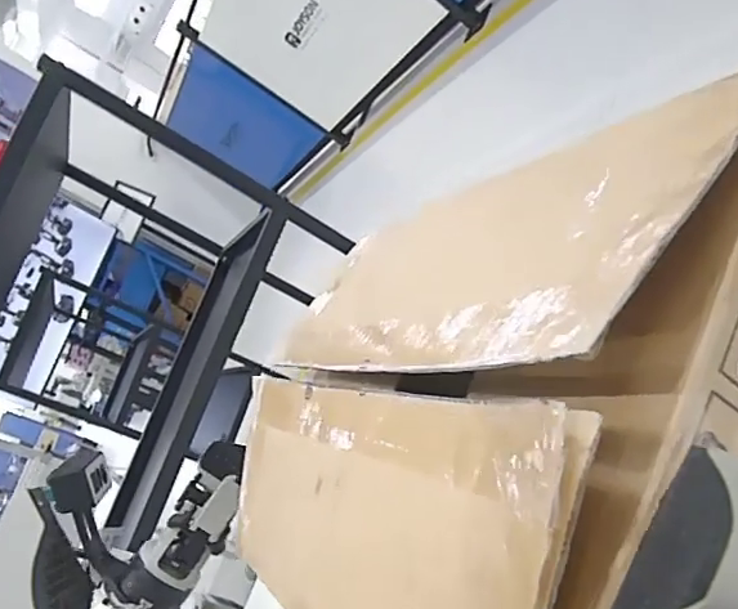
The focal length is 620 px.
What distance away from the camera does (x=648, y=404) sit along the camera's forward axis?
0.576ft

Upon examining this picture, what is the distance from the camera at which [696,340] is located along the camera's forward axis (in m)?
0.172

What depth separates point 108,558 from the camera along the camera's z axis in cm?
47.3

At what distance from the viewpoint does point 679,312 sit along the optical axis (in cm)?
18.4

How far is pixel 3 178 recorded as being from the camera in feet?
2.628

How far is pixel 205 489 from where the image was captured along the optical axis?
522 millimetres

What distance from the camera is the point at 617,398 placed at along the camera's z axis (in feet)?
0.616

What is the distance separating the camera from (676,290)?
0.617 feet

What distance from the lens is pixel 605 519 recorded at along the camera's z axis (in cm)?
16.7
